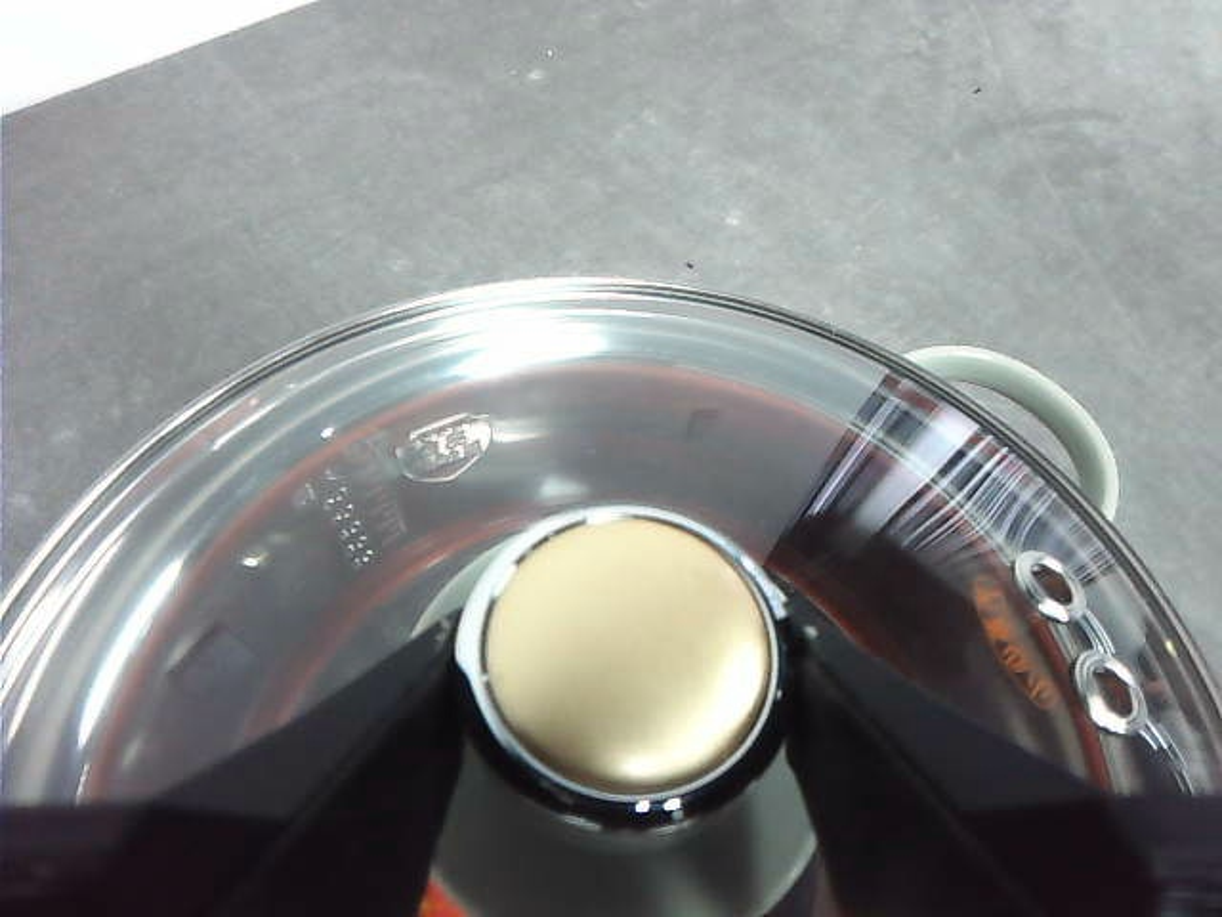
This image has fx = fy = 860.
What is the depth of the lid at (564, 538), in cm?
16.4
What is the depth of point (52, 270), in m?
0.408
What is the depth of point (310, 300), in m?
0.402
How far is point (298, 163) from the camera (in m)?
0.447
